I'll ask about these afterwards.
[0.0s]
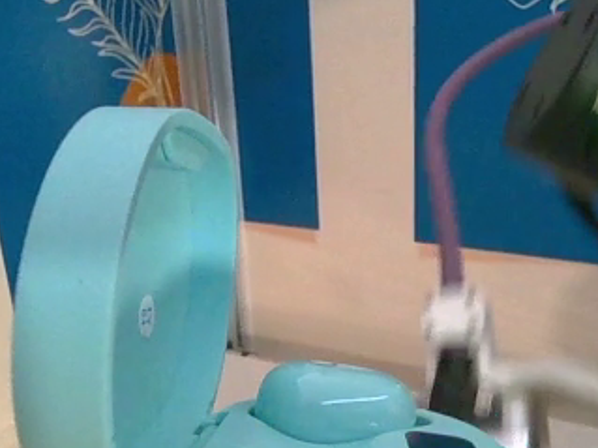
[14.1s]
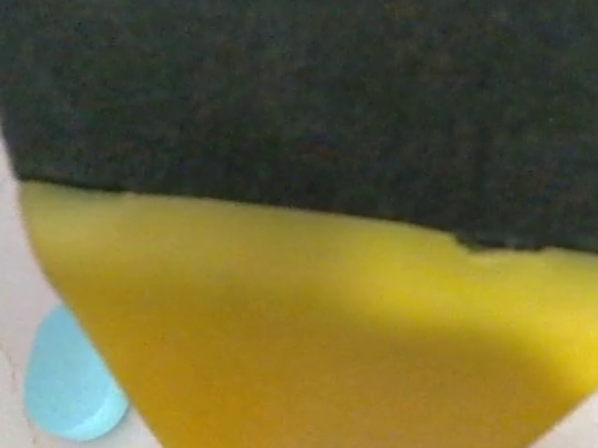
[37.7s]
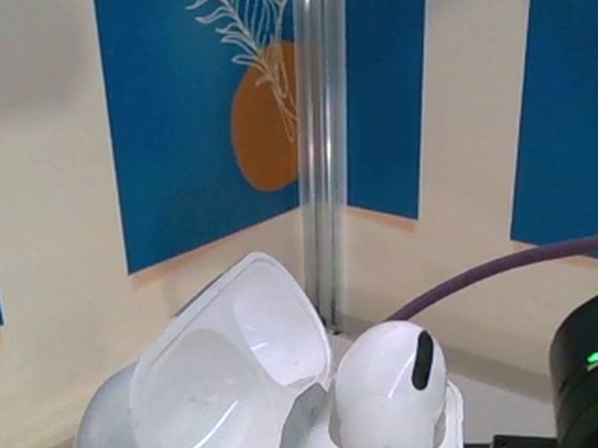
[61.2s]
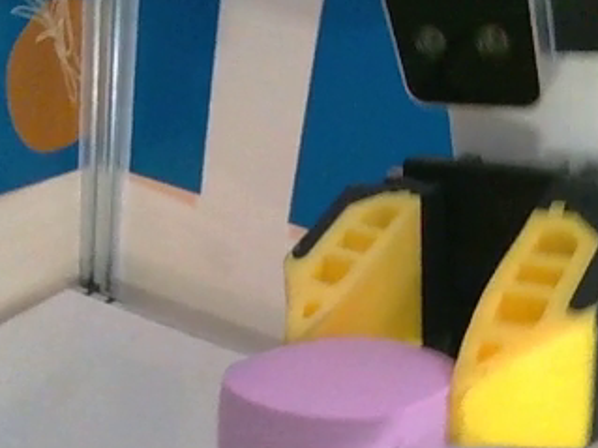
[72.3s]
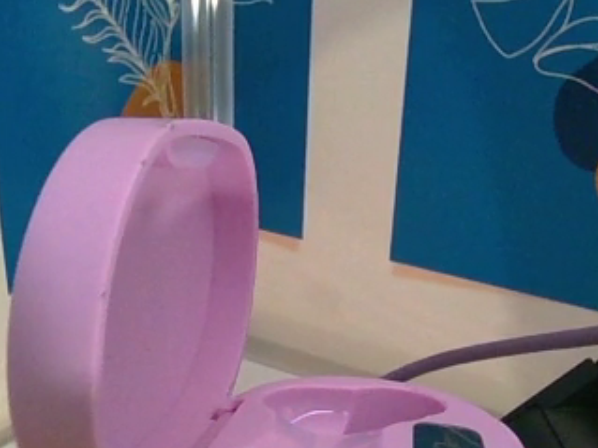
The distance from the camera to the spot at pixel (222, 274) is 4 in.
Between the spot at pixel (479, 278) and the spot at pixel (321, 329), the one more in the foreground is the spot at pixel (479, 278).
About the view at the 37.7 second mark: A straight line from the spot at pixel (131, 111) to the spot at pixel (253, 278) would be 23 in long.
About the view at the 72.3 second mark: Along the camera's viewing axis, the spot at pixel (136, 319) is 3 in out.
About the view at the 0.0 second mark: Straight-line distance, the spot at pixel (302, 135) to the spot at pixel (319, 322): 9 in.
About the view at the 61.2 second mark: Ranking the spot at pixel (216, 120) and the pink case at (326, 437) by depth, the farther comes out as the spot at pixel (216, 120).
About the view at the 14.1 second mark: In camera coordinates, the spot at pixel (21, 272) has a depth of 14 in.
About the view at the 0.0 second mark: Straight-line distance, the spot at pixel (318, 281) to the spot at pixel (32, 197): 13 in.
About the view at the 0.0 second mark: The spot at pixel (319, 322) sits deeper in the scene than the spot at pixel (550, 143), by 26 in.
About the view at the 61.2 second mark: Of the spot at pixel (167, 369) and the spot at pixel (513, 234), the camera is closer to the spot at pixel (513, 234).
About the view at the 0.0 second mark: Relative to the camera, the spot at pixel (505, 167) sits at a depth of 27 in.
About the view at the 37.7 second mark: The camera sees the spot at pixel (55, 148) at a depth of 24 in.
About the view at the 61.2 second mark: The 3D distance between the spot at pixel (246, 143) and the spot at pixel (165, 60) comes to 5 in.
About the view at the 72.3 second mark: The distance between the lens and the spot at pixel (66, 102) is 28 in.
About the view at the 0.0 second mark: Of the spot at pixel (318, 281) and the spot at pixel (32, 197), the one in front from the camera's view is the spot at pixel (32, 197).
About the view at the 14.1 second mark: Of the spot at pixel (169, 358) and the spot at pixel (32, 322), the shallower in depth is the spot at pixel (169, 358).
